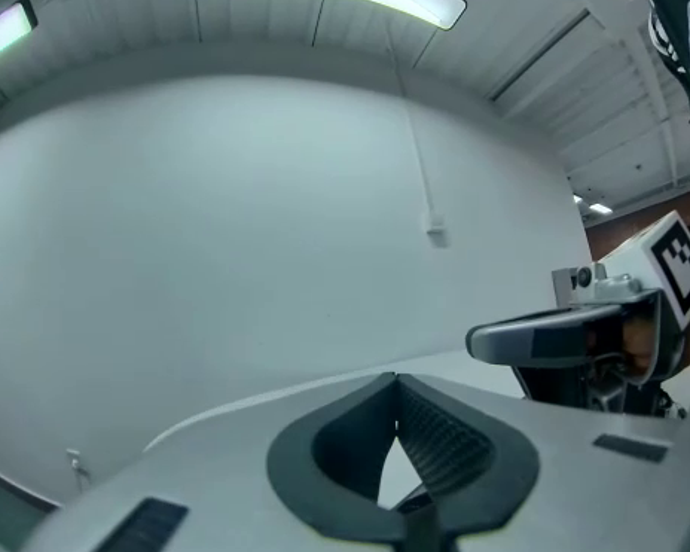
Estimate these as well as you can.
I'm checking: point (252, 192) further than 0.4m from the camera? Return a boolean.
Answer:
true
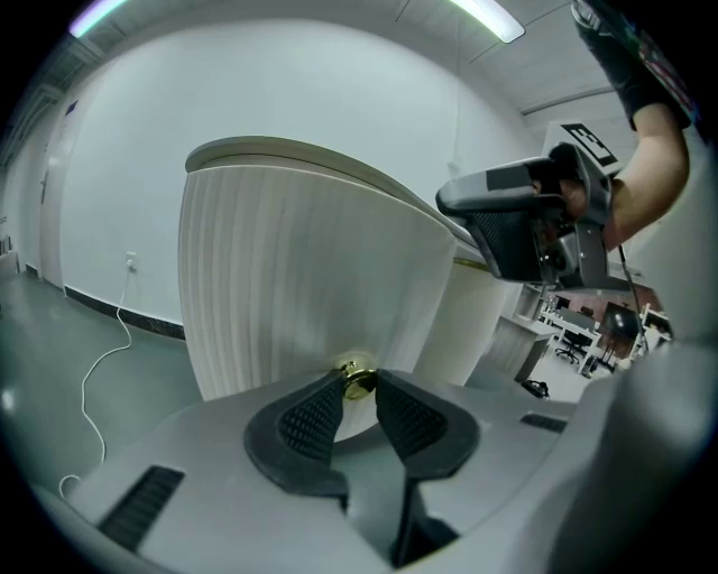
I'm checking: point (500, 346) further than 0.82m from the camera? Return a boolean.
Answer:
true
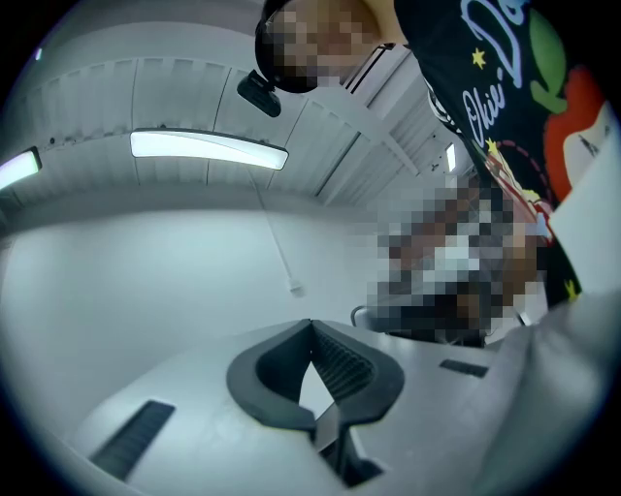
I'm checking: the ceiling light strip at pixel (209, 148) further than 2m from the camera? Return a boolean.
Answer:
false
